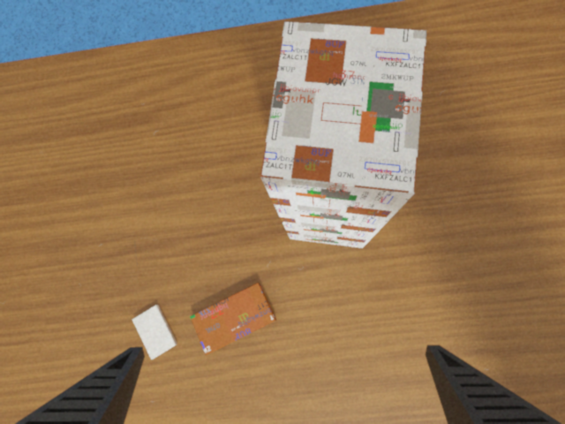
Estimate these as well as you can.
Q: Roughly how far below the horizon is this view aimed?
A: 77 deg
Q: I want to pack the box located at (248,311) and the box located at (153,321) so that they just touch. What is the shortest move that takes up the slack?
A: 2.8 cm
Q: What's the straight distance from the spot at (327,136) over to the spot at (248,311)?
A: 26.9 cm
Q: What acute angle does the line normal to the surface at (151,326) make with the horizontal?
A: 90 deg
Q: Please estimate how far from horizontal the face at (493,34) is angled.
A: 0 deg
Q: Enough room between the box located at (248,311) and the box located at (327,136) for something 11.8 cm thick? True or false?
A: false
